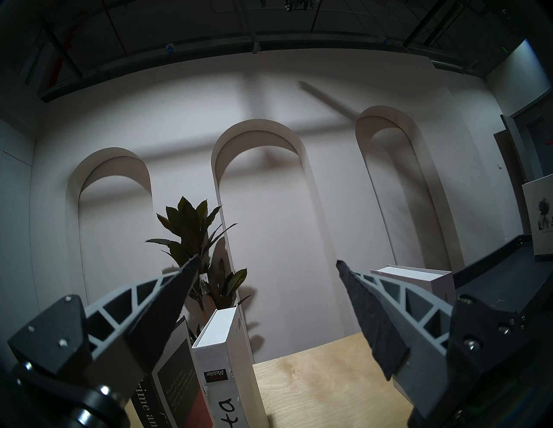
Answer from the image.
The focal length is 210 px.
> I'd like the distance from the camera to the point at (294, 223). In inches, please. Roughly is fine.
71 in
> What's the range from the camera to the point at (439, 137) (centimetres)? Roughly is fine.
194 cm
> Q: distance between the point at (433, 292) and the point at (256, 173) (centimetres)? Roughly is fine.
173 cm
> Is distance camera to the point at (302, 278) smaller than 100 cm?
nope
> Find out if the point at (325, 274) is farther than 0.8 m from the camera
yep
